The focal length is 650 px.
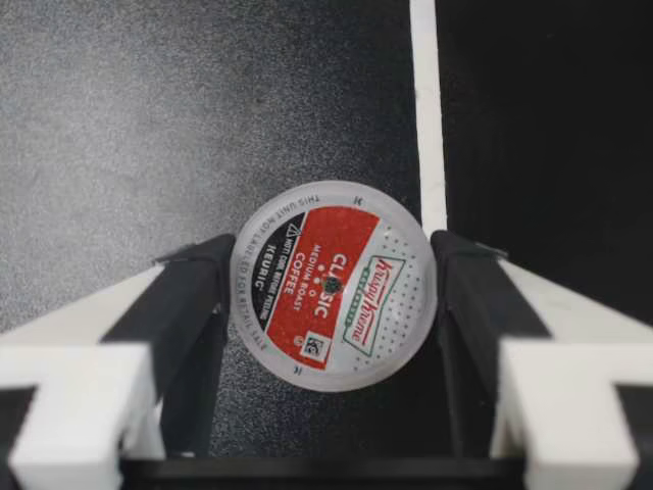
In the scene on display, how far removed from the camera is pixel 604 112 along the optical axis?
231 millimetres

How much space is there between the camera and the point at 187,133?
24.9cm

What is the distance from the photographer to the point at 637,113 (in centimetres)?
23.0

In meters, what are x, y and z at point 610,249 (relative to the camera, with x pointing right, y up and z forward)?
(0.100, 0.002, 0.227)

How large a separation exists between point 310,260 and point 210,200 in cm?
13.2

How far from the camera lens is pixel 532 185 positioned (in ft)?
0.760

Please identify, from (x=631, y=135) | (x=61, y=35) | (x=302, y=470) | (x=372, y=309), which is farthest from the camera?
(x=61, y=35)

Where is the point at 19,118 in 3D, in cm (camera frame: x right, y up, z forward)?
(-12.1, 5.4, 25.8)

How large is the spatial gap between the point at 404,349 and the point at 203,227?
14.2 cm

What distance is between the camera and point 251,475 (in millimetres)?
63

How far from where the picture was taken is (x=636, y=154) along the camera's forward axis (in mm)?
229

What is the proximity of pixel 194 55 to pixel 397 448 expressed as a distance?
16.6cm

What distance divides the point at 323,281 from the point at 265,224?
0.015 meters

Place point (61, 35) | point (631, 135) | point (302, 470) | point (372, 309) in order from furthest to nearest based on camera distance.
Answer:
point (61, 35), point (631, 135), point (372, 309), point (302, 470)

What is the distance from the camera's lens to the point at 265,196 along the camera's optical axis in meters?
0.244

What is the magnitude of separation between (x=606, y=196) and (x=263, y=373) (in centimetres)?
13.7

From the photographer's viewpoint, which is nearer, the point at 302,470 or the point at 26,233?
the point at 302,470

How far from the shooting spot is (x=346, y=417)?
0.232m

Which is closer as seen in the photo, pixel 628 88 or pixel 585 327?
pixel 585 327

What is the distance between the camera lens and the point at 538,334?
7.2 centimetres

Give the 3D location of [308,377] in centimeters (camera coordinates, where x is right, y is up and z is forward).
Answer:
(-0.3, -2.3, 12.2)

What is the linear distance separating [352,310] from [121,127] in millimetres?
167

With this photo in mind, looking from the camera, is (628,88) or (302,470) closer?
(302,470)
